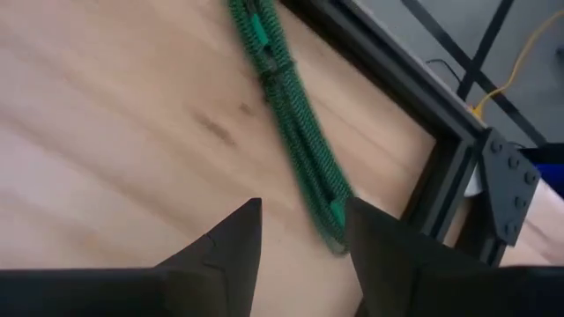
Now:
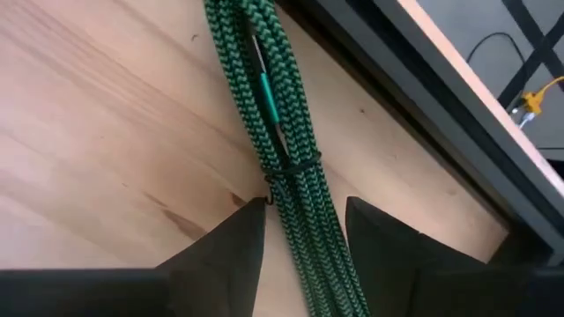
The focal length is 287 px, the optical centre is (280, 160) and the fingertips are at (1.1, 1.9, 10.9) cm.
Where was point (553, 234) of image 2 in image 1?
[462, 130]
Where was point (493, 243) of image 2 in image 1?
[427, 149]
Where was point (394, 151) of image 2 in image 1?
[347, 84]
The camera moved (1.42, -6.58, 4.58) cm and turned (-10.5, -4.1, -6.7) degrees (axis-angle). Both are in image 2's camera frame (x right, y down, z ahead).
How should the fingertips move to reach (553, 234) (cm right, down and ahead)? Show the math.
Same point in image 1: (462, 130)
Lens distortion: small
Without the rotation = (462, 130) rotated by (10.5, 4.1, 6.7) degrees = (504, 97)
Shift in y = 97 - 234 = -137 px
Pixels from centre = 97 - 160 = -63 px
Depth = (focal length · move down - pixels from centre · move ahead) / shift = (287 · (-6.58) - (-63) · 4.58) / (-137) = (-1888.46 - (-288.54)) / (-137) = -1599.92 / (-137) = 11.7 cm
Right of the camera ≈ 11.3 cm
Down from the camera ≈ 3.1 cm
From the fingertips = (right, down, depth) - fingertips = (11.3, 3.1, 11.7) - (1.1, 1.9, 10.9) = (10.2, 1.2, 0.8) cm
Between the fingers? no
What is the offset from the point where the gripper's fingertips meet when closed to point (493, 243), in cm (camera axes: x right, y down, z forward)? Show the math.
Same point in image 1: (427, 149)
Lens distortion: small
Without the rotation = (427, 149) rotated by (10.5, 4.1, 6.7) degrees = (461, 114)
Shift in y = 114 - 243 = -129 px
Pixels from centre = 114 - 160 = -46 px
Depth = (focal length · move down - pixels from centre · move ahead) / shift = (287 · (-6.58) - (-46) · 4.58) / (-129) = (-1888.46 - (-210.68)) / (-129) = -1677.78 / (-129) = 13.0 cm
Right of the camera ≈ 9.8 cm
Down from the camera ≈ 3.8 cm
From the fingertips = (right, down, depth) - fingertips = (9.8, 3.8, 13.0) - (1.1, 1.9, 10.9) = (8.7, 1.9, 2.1) cm
Between the fingers? no
